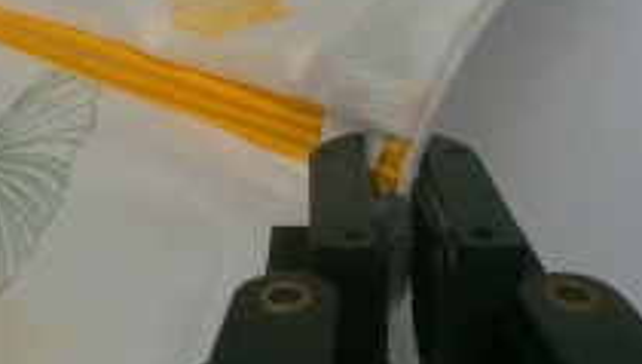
**Can you tell how far the orange tape at (148, 84) is from the camera (cm)? A rough figure will do.**
17

